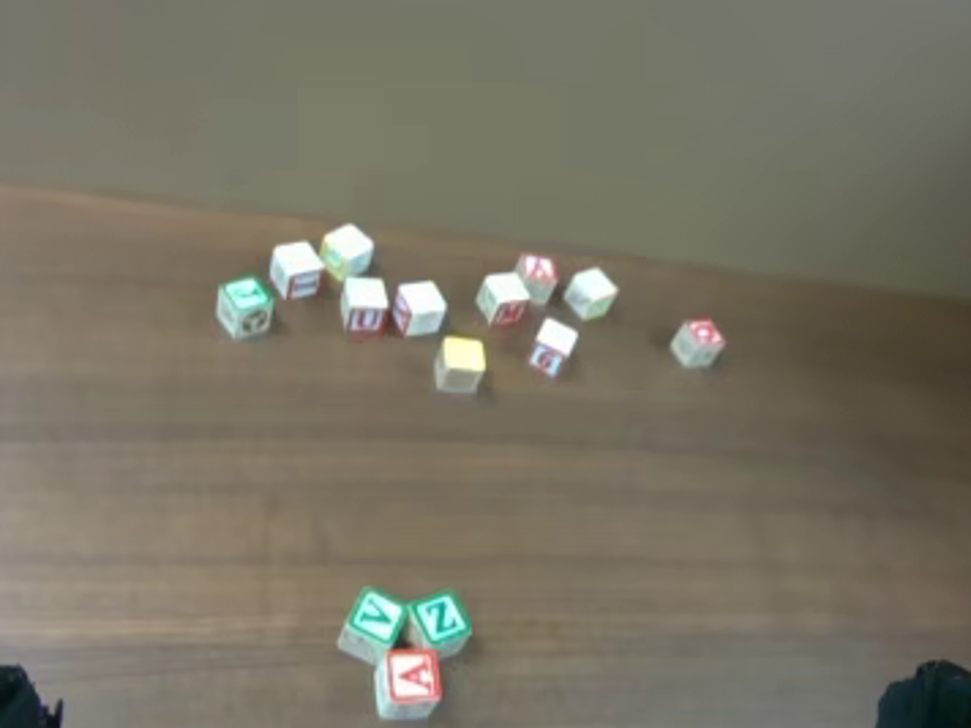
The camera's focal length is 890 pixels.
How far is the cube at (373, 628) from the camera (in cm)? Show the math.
Actual span ≈ 4.0 cm
Endpoints: (358, 658), (389, 597)
Apparent span = √((389 - 358)² + (658 - 597)²) = 68 px
Depth = focal length · actual span / apparent span = 890 · 4.0 / 68 = 52.4 cm
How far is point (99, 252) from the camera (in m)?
0.678
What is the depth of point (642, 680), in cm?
57.3
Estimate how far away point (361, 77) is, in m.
0.672
